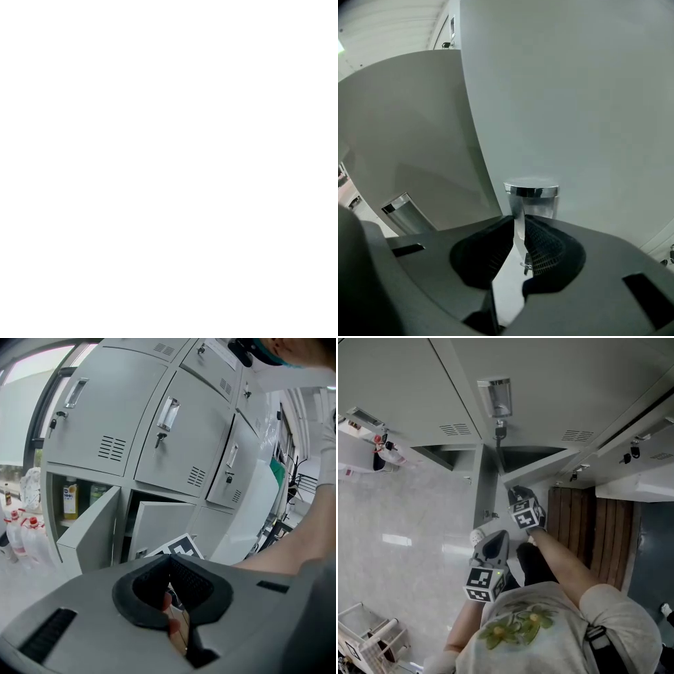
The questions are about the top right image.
Q1. How far does the camera sit from the surface at [562, 159] (inches)?
A1. Around 2.8 in

Q2. Tell me the distance from the viewpoint to the surface at [587, 120]. (in inches)
A2. Around 2.1 in

Q3. what depth is the surface at [551, 251] at
(in inches)
A3. Around 2.4 in

Q4. Find the real distance, not the image one, between the surface at [550, 180] and the surface at [469, 85]. (in inches)
A4. Around 4.1 in

Q5. What's the depth of the surface at [550, 180] in this frame (inches)?
A5. Around 3.2 in

